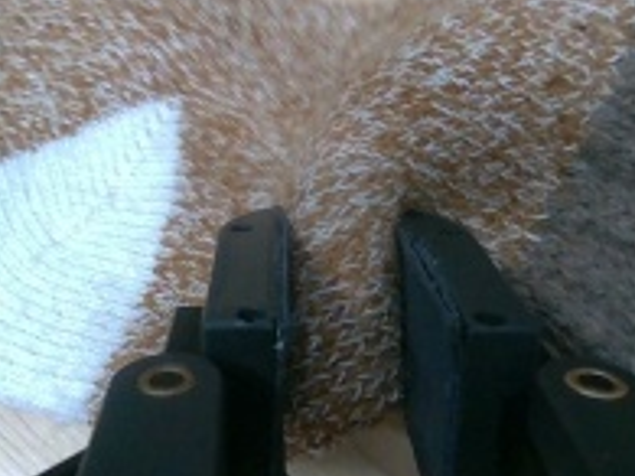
Along the optical axis, point (294, 60) lies beyond point (210, 233) by 0.027 m.
Between point (24, 311) and point (346, 4), the lens is nearest to point (24, 311).
The scene depth at point (385, 187) is 0.099 m.
The actual distance between point (346, 4) and point (24, 311) is close to 0.095 m.
In this image, the depth of point (389, 79) is roughly 0.101 m.
